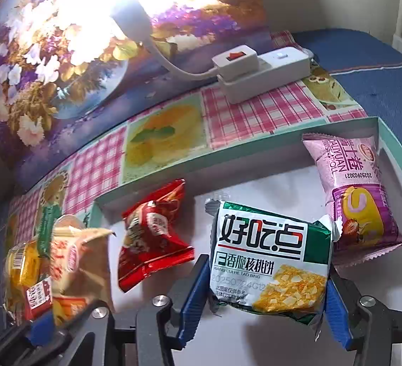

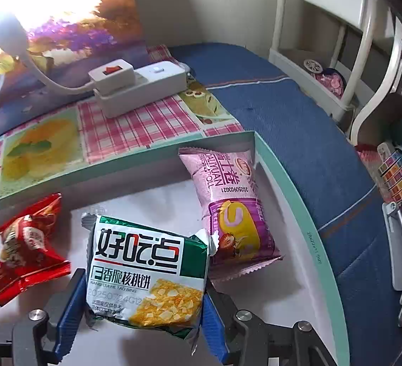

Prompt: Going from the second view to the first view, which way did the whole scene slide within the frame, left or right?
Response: right

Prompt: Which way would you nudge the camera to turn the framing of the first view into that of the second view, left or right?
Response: right

